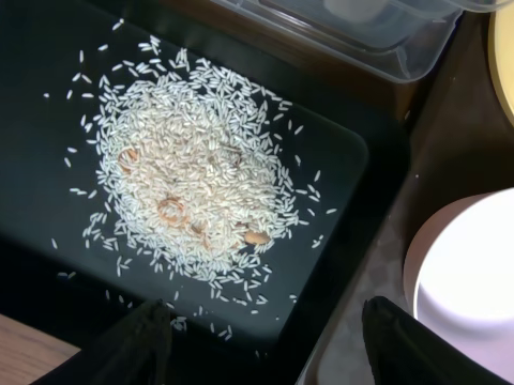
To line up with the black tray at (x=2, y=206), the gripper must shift left.
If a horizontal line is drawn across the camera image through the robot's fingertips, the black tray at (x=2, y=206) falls above it.
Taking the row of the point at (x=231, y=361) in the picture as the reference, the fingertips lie above it.
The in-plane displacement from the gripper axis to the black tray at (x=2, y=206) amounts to 167 mm left and 33 mm down.
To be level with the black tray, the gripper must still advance 123 mm.
